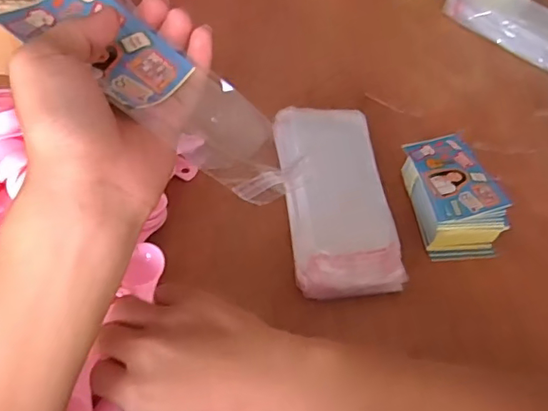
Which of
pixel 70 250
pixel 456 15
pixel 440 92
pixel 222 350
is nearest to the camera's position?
pixel 70 250

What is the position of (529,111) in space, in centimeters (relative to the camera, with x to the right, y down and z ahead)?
(30.2, -11.1, 57.0)

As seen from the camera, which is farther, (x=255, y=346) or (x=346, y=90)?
(x=346, y=90)

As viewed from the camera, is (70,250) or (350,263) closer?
(70,250)

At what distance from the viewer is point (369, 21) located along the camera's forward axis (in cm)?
67.3

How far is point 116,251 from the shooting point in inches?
9.31

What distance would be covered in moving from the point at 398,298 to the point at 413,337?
34 mm

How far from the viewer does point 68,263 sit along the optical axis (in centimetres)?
22.3

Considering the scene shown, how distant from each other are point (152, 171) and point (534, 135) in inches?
18.30

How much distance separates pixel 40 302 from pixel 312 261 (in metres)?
0.22

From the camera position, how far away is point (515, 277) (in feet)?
1.39

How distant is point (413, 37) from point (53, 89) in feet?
1.76

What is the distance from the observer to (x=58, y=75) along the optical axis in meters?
0.22

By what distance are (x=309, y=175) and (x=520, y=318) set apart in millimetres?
212

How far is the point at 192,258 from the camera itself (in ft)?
1.40

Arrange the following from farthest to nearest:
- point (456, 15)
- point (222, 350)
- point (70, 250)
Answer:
1. point (456, 15)
2. point (222, 350)
3. point (70, 250)

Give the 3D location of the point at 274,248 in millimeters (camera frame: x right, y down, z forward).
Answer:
(1, 36, 426)

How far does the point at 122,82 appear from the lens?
0.891 ft

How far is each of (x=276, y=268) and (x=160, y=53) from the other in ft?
0.67

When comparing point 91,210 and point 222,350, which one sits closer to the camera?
point 91,210

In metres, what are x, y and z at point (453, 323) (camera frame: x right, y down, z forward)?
(0.145, 0.094, 0.399)

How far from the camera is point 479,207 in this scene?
42.3 centimetres

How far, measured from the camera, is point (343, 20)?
681 mm
